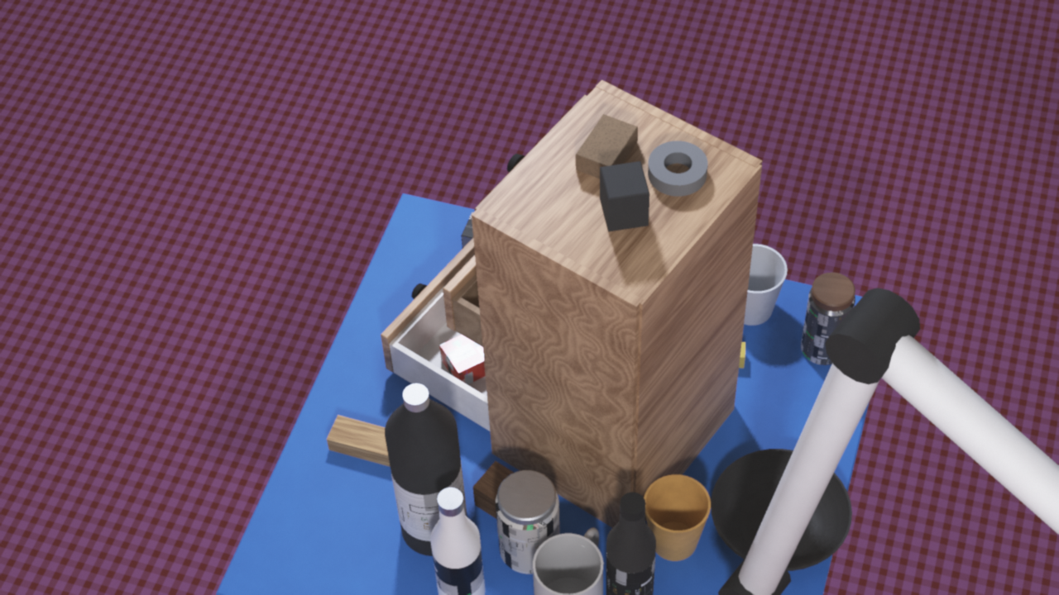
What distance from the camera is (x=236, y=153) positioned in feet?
12.617

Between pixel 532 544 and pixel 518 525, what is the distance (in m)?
0.042

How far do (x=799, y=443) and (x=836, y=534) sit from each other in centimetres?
55.9

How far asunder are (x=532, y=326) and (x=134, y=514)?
148.6cm

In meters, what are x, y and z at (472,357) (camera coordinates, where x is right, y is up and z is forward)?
(-0.077, -0.082, 2.418)

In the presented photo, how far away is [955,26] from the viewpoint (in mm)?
4015

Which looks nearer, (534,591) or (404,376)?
(534,591)

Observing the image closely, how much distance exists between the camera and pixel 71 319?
3585mm

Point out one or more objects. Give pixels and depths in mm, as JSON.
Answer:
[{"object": "jar", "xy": [826, 313], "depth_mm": 2360}, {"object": "bottle", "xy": [630, 550], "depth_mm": 2111}]

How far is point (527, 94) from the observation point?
3.926m

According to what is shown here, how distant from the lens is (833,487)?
229.9cm

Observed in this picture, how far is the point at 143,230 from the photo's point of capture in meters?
3.721

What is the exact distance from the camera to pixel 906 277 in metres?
3.589

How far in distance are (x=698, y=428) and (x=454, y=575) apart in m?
0.386

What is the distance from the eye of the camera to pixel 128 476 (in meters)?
3.356

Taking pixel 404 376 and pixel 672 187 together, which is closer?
pixel 672 187

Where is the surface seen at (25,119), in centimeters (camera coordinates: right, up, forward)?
(-111.9, 39.6, 392.5)
